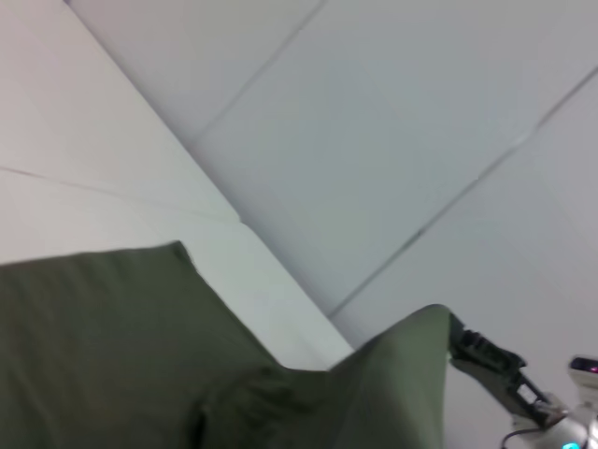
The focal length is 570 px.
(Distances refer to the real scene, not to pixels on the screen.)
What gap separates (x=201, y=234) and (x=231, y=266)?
0.058m

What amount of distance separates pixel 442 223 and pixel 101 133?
0.518 metres

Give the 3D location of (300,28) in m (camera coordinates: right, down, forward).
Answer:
(0.013, -0.345, 0.988)

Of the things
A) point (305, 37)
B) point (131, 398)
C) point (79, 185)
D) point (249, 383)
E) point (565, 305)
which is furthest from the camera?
point (305, 37)

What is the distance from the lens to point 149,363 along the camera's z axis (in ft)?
1.418

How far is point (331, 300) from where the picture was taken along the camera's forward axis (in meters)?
0.940

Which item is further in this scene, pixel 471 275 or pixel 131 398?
pixel 471 275

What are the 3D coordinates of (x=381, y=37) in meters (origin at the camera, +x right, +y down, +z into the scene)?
(0.146, -0.313, 0.940)

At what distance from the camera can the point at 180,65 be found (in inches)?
41.70

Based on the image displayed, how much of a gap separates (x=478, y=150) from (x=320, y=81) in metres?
0.285

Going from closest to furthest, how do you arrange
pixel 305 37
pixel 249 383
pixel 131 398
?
pixel 131 398, pixel 249 383, pixel 305 37

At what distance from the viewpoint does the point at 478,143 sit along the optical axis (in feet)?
2.899

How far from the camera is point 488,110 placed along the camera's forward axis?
0.882m

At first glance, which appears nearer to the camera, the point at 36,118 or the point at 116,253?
the point at 116,253

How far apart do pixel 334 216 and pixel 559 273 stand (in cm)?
34.9

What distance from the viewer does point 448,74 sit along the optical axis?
903mm

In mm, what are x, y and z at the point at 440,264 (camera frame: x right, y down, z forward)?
(230, 56, 891)

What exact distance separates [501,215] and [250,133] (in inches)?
17.35

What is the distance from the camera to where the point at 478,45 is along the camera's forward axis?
89.0cm

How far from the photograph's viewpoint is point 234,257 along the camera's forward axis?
2.541ft

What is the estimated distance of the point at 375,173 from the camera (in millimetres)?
932

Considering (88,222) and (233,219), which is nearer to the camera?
(88,222)

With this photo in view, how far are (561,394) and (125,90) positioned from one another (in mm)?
846
